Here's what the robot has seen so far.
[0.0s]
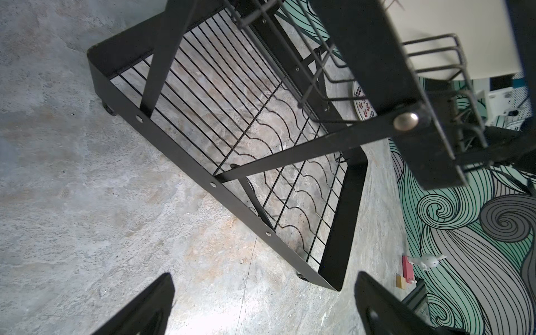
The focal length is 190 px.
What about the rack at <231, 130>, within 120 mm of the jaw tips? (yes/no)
No
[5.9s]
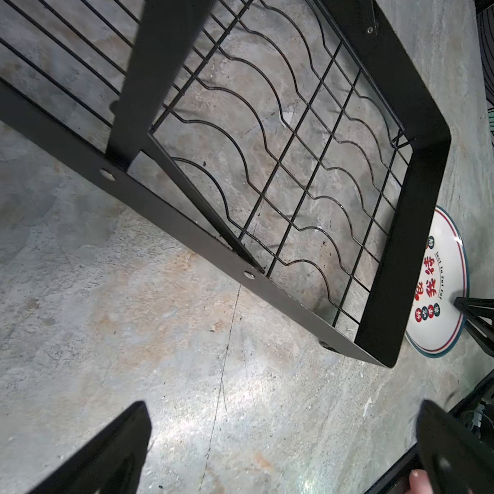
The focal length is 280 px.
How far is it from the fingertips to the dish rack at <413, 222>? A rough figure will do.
273 mm
